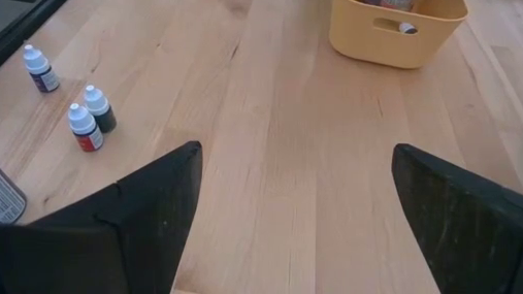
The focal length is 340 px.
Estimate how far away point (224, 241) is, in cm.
23.9
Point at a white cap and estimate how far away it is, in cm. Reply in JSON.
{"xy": [97, 104], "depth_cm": 26.9}
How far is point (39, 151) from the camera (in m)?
0.274
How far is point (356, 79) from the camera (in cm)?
37.3
